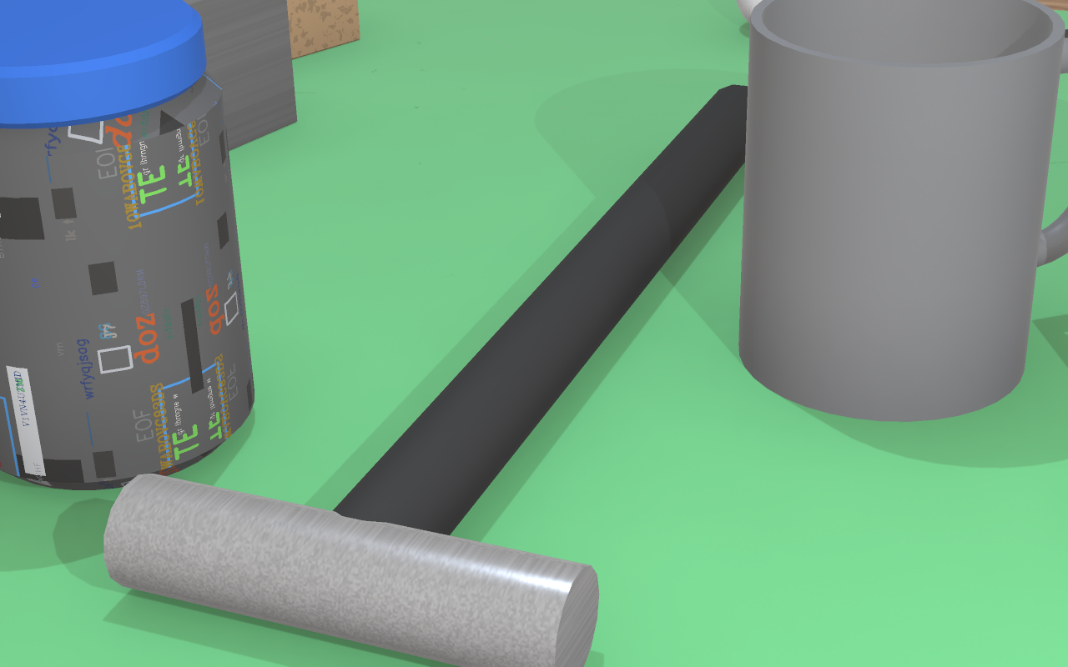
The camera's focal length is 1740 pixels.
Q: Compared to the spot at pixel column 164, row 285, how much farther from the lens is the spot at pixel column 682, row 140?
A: 16.8 centimetres.
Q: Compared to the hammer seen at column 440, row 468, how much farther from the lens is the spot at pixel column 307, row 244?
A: 17.5 centimetres.
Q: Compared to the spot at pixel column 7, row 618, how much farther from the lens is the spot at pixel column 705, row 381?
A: 9.4 centimetres.
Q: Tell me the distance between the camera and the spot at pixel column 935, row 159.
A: 43.6 centimetres.
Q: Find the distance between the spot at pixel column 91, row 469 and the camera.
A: 43.8 centimetres.
